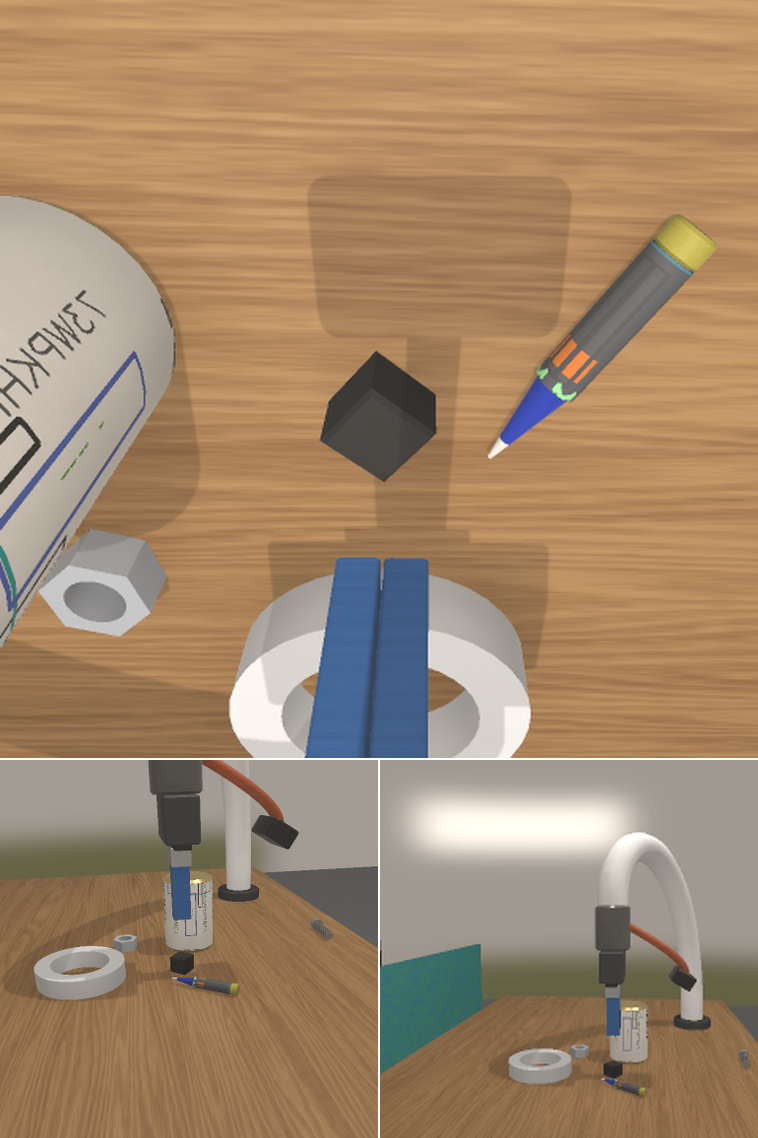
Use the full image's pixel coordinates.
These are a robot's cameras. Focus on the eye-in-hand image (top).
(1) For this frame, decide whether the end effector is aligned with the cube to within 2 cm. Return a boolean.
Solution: true
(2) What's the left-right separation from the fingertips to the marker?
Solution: right by 5.8 cm
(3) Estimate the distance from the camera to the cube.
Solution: 17.6 cm
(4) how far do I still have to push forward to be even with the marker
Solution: 6.5 cm
